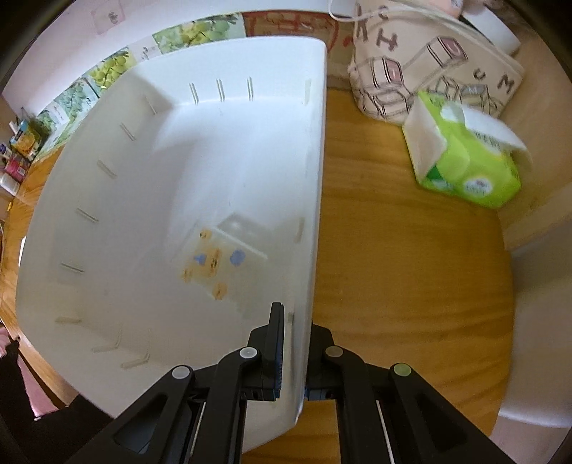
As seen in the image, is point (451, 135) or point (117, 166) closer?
point (451, 135)

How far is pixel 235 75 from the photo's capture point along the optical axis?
176mm

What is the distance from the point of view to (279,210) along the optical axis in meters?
0.172

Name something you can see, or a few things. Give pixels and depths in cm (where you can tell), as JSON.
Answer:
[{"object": "bin", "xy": [315, 178]}, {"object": "tissue pack", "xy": [465, 164], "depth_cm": 13.6}, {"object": "clear case", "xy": [218, 261]}, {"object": "bag", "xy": [429, 61]}]

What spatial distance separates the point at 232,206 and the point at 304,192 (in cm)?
6.0

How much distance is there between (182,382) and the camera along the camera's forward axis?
59 mm

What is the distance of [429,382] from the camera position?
134 millimetres

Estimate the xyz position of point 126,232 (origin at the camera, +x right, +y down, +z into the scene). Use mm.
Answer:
(-160, -17, 172)

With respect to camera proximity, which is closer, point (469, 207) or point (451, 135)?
point (451, 135)

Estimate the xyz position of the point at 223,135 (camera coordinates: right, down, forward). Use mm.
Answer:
(-68, -119, 198)

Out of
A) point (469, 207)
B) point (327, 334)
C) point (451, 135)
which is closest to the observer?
point (327, 334)

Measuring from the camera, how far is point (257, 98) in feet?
0.689

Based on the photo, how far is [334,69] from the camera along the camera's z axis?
0.253m

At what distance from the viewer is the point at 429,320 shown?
0.493 ft

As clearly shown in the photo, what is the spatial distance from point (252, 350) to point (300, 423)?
0.106 meters

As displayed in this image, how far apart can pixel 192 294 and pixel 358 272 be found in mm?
129

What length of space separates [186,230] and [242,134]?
0.368 feet

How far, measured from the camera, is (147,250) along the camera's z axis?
0.167 metres
